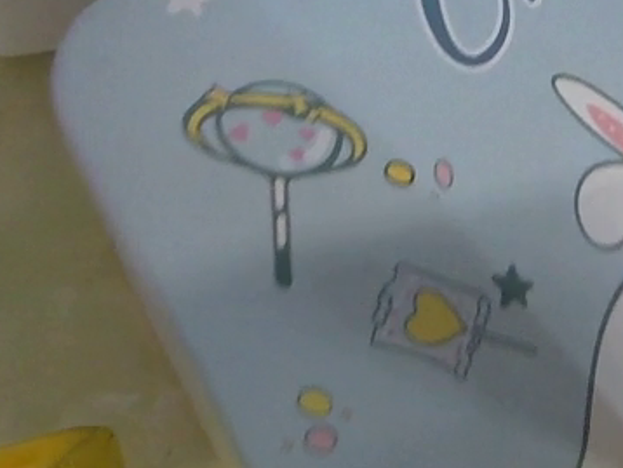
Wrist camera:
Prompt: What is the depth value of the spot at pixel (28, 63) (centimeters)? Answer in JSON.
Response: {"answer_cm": 15.6}

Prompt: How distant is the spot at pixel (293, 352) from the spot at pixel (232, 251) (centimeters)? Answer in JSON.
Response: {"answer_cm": 1.4}

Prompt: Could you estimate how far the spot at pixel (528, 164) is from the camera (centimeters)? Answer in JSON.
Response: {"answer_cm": 9.4}

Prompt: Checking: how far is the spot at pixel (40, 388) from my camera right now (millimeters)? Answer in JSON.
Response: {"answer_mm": 144}

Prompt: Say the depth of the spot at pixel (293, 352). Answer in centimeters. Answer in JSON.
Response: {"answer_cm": 8.4}

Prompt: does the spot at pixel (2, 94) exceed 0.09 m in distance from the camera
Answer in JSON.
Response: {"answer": true}

